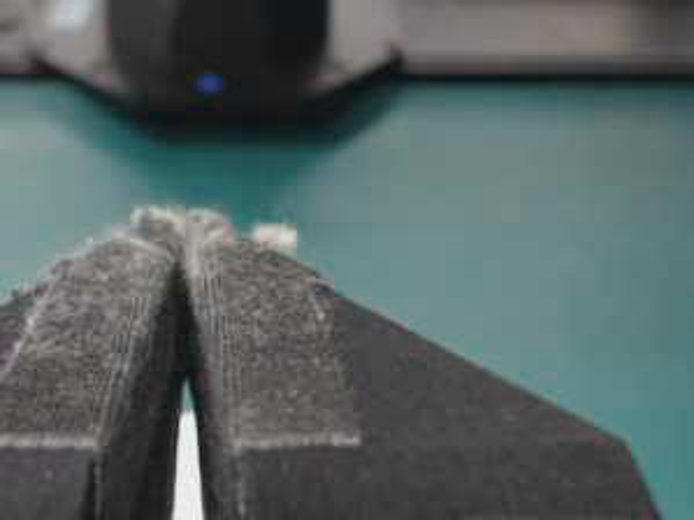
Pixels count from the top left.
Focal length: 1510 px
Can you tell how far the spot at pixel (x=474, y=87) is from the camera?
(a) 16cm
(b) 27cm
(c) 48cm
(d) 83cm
d
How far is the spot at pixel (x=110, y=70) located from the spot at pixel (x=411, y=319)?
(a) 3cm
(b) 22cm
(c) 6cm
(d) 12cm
b
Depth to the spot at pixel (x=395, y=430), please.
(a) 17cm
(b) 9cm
b
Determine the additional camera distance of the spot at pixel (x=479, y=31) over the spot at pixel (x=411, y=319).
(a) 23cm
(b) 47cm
a
